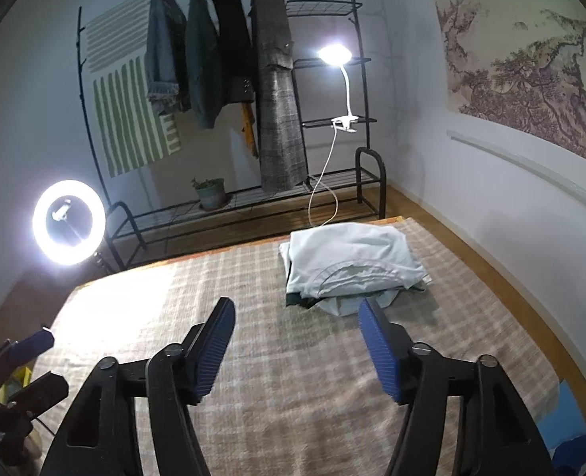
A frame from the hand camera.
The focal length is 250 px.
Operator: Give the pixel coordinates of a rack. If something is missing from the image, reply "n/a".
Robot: (383, 189)
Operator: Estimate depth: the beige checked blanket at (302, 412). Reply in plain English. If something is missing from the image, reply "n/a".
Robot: Seen from the camera, the beige checked blanket at (302, 412) lies at a depth of 0.279 m.
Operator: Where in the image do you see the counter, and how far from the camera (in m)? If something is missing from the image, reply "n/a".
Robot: n/a
